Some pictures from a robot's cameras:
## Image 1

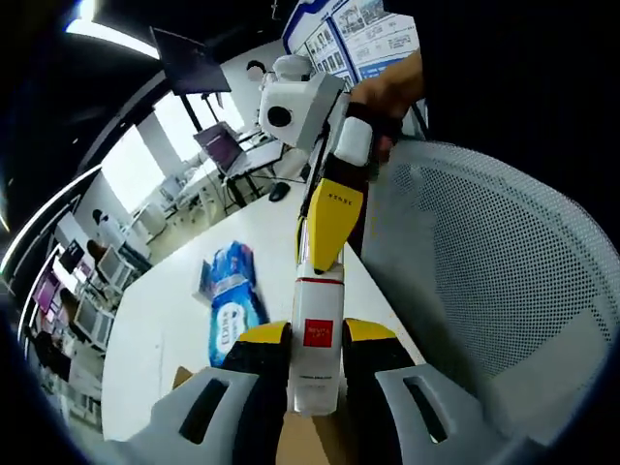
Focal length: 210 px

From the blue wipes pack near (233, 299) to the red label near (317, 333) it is 33.1 centimeters.
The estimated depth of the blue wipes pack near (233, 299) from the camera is 37.0 centimeters.
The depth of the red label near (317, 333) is 9.8 centimeters.
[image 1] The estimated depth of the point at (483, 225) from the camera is 15.7 centimeters.
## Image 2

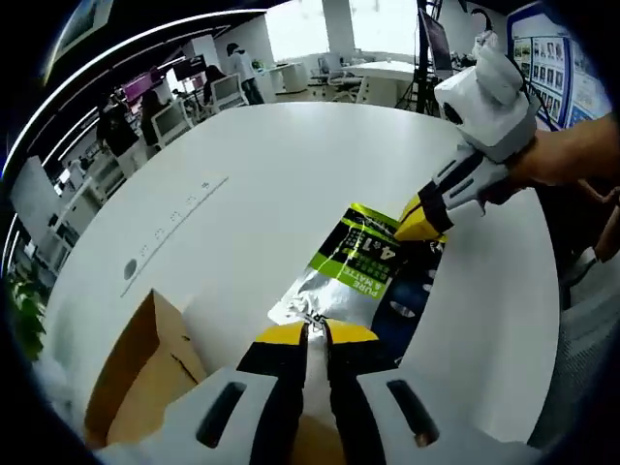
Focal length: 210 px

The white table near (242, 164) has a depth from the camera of 36.2 centimeters.
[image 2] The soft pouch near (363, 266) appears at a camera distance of 19.4 centimeters.
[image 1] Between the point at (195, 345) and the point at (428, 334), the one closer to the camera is the point at (428, 334).
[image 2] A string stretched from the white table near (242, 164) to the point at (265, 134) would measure 14.0 centimeters.
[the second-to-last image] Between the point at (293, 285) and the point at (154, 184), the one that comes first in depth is the point at (293, 285).
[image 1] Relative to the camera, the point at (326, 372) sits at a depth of 8.8 centimeters.
